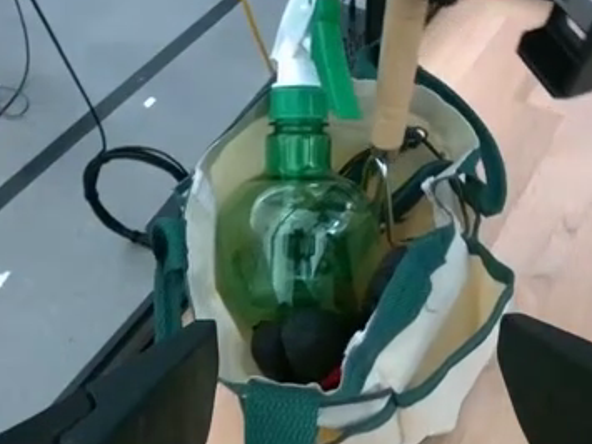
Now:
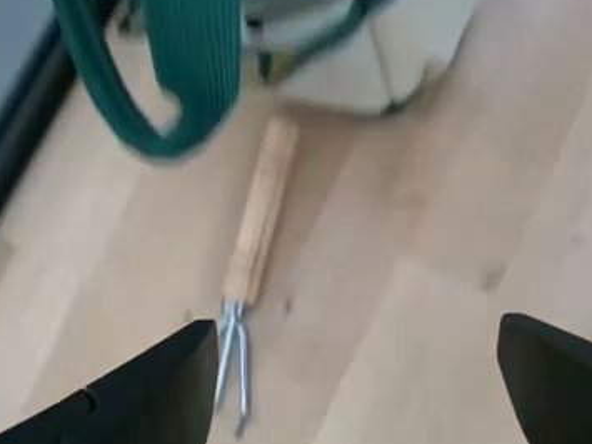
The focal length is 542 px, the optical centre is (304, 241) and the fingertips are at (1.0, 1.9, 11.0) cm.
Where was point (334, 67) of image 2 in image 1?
[365, 437]
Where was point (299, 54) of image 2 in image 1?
[343, 433]
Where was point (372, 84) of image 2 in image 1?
[391, 443]
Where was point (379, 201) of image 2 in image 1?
out of view
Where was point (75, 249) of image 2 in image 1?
out of view
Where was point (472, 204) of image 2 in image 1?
out of view
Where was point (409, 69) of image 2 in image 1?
[421, 434]
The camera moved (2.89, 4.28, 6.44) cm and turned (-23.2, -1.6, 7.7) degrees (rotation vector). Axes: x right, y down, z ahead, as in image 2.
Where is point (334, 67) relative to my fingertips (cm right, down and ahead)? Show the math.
In image 1: (365, 437)
Lens distortion: small
With the camera's turn undone = (365, 437) rotated by (23.2, 1.6, -7.7) degrees = (387, 200)
Shift in y = 200 − 67 = 133 px
Pixels from centre = 200 − 241 = -41 px
Depth = (focal length × move down − pixels from centre × move ahead) / shift = (542 × 4.28 − (-41) × 6.44) / 133 = (2319.76 − (-264.04)) / 133 = 2583.8 / 133 = 19.4 cm
Right of the camera = (x − centre x) × depth / focal length = (334 − 304) × 19.4 / 542 = 1.1 cm
Down from the camera = (y − centre y) × depth / focal length = (67 − 241) × 19.4 / 542 = -6.2 cm
Offset = (right, down, depth) − fingertips = (1.1, -6.2, 19.4) − (1.0, 1.9, 11.0) = (0.1, -8.1, 8.4) cm
Would the fingertips close on that exact spot? no
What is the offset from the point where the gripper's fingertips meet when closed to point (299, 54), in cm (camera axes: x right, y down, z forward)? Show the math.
In image 1: (343, 433)
Lens distortion: small
With the camera's turn undone = (343, 433) rotated by (23.2, 1.6, -7.7) degrees = (366, 199)
Shift in y = 199 − 54 = 145 px
Pixels from centre = 199 − 241 = -42 px
Depth = (focal length × move down − pixels from centre × move ahead) / shift = (542 × 4.28 − (-42) × 6.44) / 145 = (2319.76 − (-270.48)) / 145 = 2590.24 / 145 = 17.9 cm
Right of the camera = (x − centre x) × depth / focal length = (299 − 304) × 17.9 / 542 = -0.2 cm
Down from the camera = (y − centre y) × depth / focal length = (54 − 241) × 17.9 / 542 = -6.2 cm
Offset = (right, down, depth) − fingertips = (-0.2, -6.2, 17.9) − (1.0, 1.9, 11.0) = (-1.2, -8.1, 6.9) cm
Would the fingertips close on that exact spot? no
